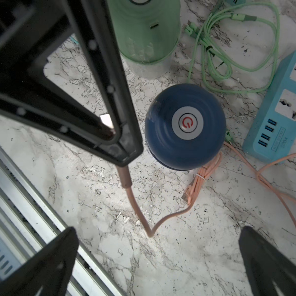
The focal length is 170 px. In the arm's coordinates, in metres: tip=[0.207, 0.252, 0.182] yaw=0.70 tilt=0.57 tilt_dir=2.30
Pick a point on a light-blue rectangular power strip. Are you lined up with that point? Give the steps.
Light-blue rectangular power strip: at (287, 107)
Going straight down, the gripper lands at: (162, 190)
Offset right in the picture ≈ 0.180 m
Offset up in the picture ≈ 0.115 m
Picture right, in the arm's axes = (cos(yaw), sin(yaw)) = (cos(0.70), sin(0.70)) = (0.765, 0.644)
Picture up, in the arm's axes = (-sin(yaw), cos(yaw)) = (-0.644, 0.765)
Move = offset right × picture right + offset up × picture up = 0.180 × (0.765, 0.644) + 0.115 × (-0.644, 0.765) = (0.064, 0.204) m
New position = tip + move = (0.207, 0.252) + (0.064, 0.204) = (0.271, 0.456) m
Length of the move = √(0.064² + 0.204²) = 0.214 m
Lined up (within 0.02 m)? 0.214 ≥ 0.02, so no
